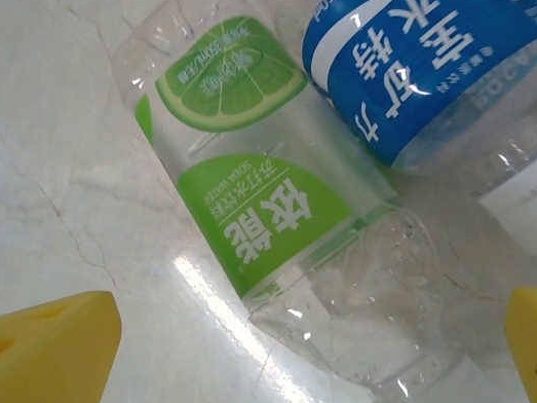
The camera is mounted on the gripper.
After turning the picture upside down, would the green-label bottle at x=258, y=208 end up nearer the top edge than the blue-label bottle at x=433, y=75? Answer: yes
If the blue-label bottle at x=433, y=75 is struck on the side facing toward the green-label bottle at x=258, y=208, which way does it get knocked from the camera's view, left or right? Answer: right
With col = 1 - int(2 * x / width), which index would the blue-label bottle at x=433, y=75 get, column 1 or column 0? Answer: column 0
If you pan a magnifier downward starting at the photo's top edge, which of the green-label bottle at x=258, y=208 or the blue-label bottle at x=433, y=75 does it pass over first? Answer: the blue-label bottle
